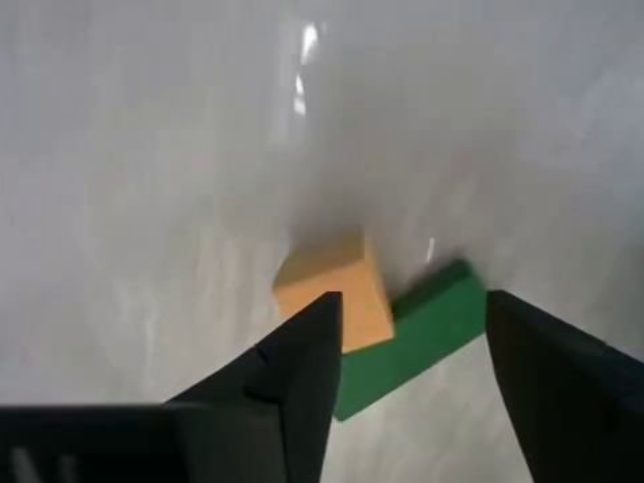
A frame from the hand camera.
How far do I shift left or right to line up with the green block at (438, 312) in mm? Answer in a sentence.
The left-right offset of the green block at (438, 312) with respect to the end effector is 8mm right.
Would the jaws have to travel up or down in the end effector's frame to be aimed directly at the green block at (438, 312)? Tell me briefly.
It's down in the gripper's frame.
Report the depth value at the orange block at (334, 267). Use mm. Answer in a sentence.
In camera coordinates, the orange block at (334, 267) has a depth of 131mm.
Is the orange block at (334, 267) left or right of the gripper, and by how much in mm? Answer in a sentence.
To be in line with the orange block at (334, 267), the fingertips should slide 25mm left.
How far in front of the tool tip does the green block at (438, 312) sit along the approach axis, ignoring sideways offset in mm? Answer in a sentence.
To be level with the green block at (438, 312), the gripper must still advance 39mm.
